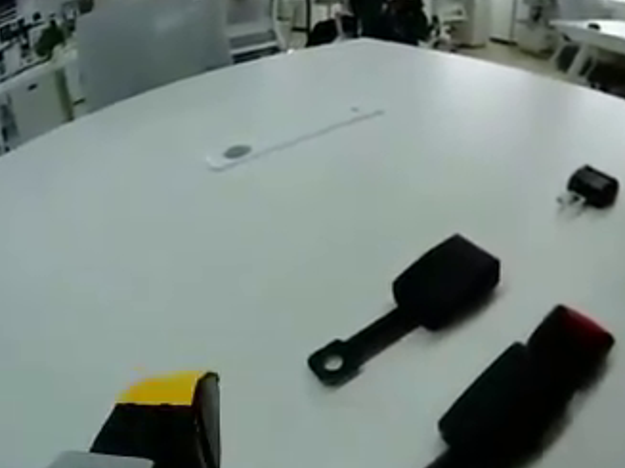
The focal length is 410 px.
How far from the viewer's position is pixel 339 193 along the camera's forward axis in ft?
1.443

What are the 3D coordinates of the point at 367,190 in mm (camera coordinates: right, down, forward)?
(61, -48, 438)

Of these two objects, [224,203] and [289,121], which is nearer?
[224,203]

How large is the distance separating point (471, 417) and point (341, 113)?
0.529 m

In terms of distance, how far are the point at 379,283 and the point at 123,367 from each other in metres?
0.224

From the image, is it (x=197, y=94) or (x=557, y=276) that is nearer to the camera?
(x=557, y=276)

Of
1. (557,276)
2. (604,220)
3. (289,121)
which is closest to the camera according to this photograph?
(557,276)

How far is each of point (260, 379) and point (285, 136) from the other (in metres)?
0.392

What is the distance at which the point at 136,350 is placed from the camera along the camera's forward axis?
299 mm

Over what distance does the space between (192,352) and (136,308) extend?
0.081 meters

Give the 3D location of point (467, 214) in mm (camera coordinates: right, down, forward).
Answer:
(153, -18, 380)

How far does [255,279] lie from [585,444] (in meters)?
0.280

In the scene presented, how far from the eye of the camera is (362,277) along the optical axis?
1.095 ft

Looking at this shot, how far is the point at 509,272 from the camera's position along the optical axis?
0.308m

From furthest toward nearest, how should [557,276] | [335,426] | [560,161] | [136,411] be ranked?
[560,161] > [557,276] > [335,426] > [136,411]

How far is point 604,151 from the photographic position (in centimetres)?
44.7

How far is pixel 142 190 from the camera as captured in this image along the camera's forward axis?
504 mm

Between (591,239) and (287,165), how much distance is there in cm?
36.2

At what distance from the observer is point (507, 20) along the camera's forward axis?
379.7 cm

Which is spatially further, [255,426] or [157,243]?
[157,243]

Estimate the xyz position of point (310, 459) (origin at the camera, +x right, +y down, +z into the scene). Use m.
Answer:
(-0.010, 0.134, 0.218)

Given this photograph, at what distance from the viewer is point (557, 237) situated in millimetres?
330

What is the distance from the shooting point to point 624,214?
0.336 m
